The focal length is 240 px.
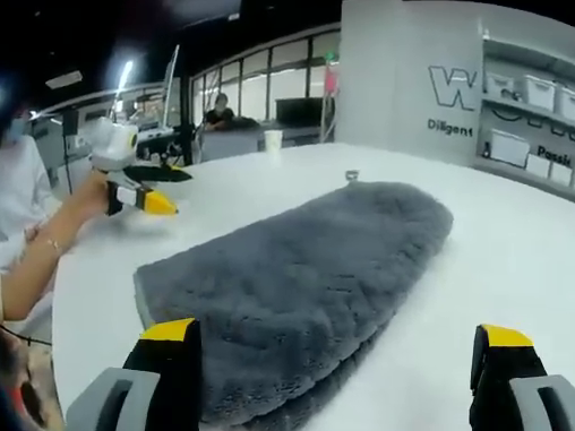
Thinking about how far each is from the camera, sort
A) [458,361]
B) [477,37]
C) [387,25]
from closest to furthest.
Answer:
[458,361] → [477,37] → [387,25]

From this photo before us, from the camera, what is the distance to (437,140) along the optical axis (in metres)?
2.138

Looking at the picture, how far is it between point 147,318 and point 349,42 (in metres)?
3.194

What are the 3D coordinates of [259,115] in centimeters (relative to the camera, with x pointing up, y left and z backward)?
(204.6, 63.1, -464.9)

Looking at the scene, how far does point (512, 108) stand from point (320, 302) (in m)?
2.732

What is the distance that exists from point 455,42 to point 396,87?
93.7 centimetres

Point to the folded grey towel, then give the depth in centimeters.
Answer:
[294,286], 17.4 centimeters

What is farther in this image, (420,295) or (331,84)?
(331,84)

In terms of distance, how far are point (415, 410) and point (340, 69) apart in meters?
3.137

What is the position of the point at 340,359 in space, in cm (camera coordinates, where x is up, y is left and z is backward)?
(-8.3, -2.7, -11.8)

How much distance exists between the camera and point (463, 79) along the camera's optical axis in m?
1.692

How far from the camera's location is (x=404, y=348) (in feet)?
0.440

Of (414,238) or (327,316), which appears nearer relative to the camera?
(327,316)

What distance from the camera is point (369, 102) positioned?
245.7 cm

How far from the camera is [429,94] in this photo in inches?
79.67

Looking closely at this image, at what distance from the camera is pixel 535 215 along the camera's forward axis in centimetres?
31.8

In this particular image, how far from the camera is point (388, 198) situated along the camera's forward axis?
0.280 metres

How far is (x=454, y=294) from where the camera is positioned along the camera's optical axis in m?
0.173
